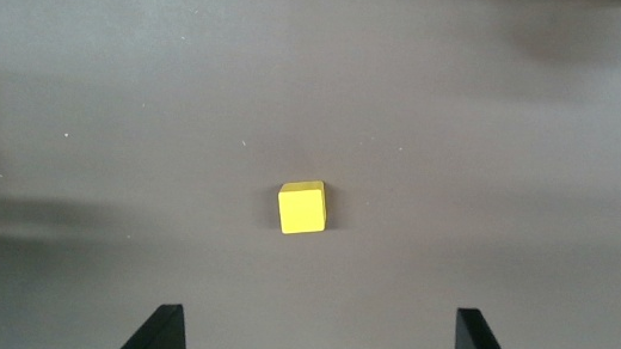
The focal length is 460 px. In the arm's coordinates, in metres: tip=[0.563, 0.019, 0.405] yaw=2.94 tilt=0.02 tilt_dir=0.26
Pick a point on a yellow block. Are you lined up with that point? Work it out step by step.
Yellow block: at (302, 197)
Where the gripper would land: (349, 158)
Offset right in the image ≈ -0.052 m
Offset up in the image ≈ -0.038 m
Image right, in the arm's axes = (cos(yaw), sin(yaw)) = (cos(2.94), sin(2.94)) = (-0.980, 0.200)
Image up, in the arm's axes = (-sin(yaw), cos(yaw)) = (-0.200, -0.980)
Move = offset right × image right + offset up × image up = -0.052 × (-0.980, 0.200) + (-0.038) × (-0.200, -0.980) = (0.059, 0.027) m
Goal = tip + move = (0.563, 0.019) + (0.059, 0.027) = (0.622, 0.046) m
Length of the move = √(0.059² + 0.027²) = 0.065 m
Lined up (within 0.02 m)? 0.065 ≥ 0.02, so no
